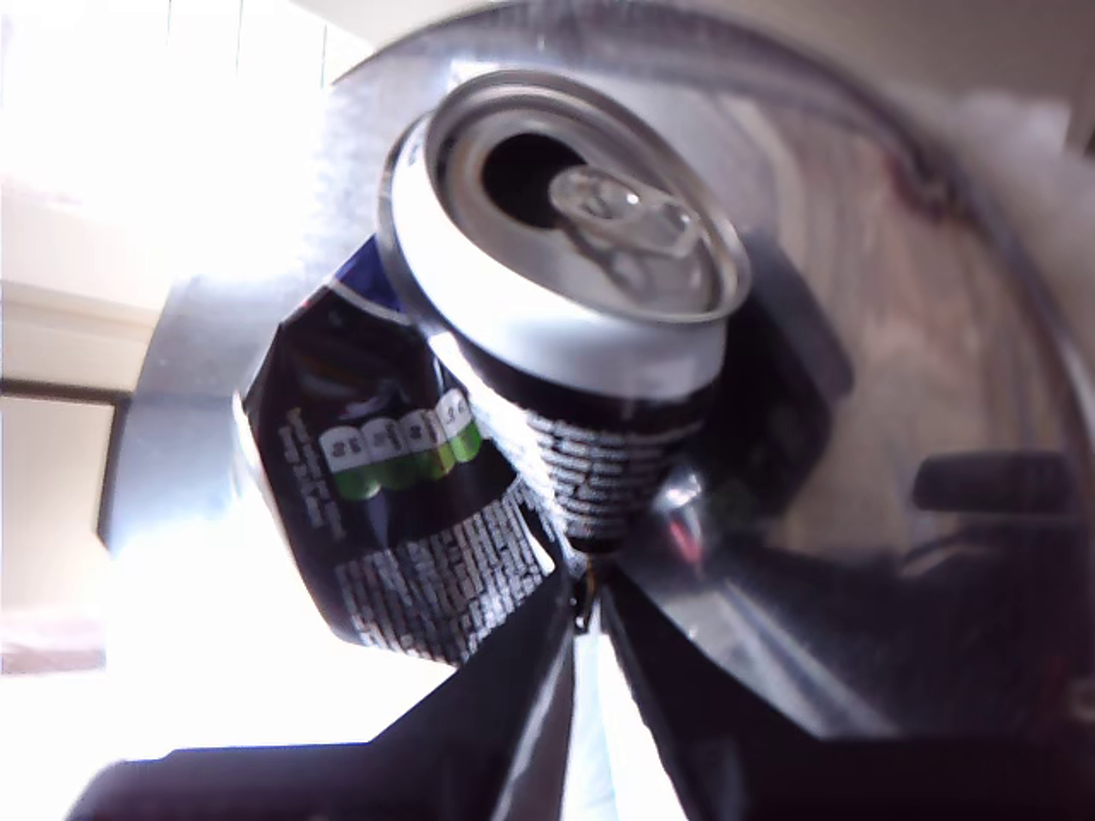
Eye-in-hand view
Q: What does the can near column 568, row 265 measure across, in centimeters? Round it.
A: 6
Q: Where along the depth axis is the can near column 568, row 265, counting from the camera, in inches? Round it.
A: 4
